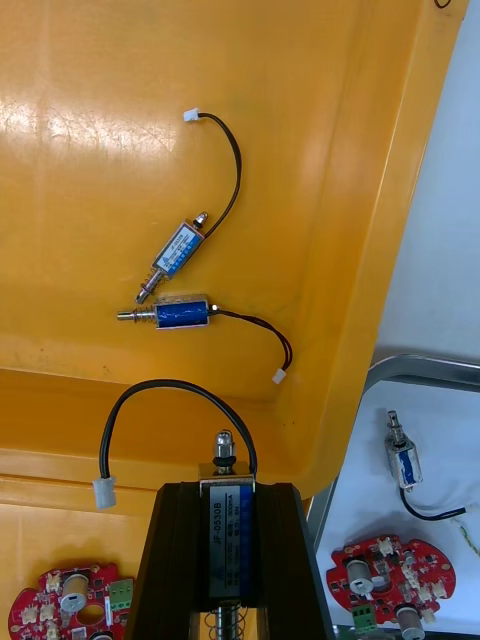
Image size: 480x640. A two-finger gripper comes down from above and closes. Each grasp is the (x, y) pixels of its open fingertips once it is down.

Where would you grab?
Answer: [[152, 228], [205, 269]]

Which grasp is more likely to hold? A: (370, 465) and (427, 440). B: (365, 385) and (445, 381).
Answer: A

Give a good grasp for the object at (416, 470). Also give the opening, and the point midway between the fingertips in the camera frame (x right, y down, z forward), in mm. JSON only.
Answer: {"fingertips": [[369, 452], [425, 436]], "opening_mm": 39, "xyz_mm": [111, 89, 260]}

